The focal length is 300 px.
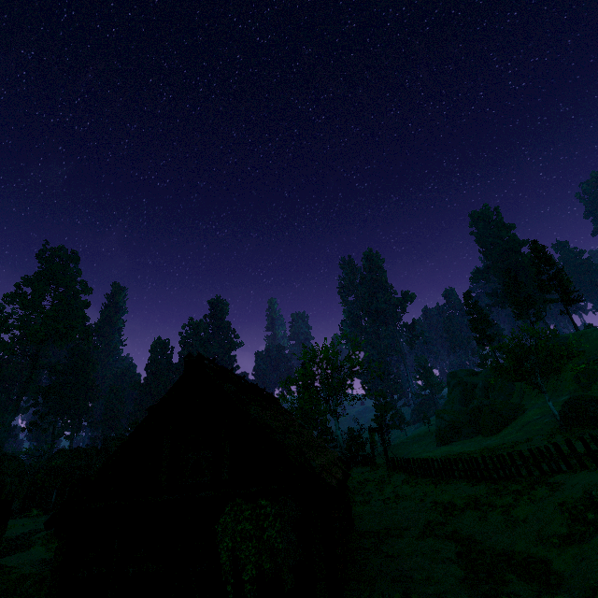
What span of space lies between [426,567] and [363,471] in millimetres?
19686

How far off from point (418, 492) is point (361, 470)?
12.0m

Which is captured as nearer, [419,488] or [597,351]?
[419,488]

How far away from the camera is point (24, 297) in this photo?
63.2 meters

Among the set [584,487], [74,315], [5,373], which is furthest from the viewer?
[5,373]

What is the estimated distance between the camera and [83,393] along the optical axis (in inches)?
2977

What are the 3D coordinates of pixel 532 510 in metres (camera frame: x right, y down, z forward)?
(9.89, 8.98, 12.69)

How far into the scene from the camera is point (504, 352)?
31.3 m

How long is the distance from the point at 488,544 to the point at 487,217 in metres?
85.1

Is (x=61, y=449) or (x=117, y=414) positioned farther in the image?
(x=117, y=414)

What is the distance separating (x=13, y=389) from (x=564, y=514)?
106m

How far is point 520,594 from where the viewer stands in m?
8.96

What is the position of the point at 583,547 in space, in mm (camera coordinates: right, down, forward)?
(9196, 8018, 9664)

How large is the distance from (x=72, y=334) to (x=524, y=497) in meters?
80.3

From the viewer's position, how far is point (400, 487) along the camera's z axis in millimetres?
21891

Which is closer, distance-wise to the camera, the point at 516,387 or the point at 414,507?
the point at 414,507

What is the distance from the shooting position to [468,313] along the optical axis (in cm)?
6450

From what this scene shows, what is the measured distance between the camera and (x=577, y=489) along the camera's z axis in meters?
11.6

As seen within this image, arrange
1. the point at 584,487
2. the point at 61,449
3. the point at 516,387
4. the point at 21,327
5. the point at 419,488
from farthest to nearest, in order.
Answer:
1. the point at 21,327
2. the point at 516,387
3. the point at 61,449
4. the point at 419,488
5. the point at 584,487

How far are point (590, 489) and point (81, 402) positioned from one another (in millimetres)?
92804

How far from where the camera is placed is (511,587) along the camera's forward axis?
30.9 ft

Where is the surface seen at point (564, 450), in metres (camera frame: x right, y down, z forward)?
(19.93, 11.39, 22.42)

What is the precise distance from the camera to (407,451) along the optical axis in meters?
47.2
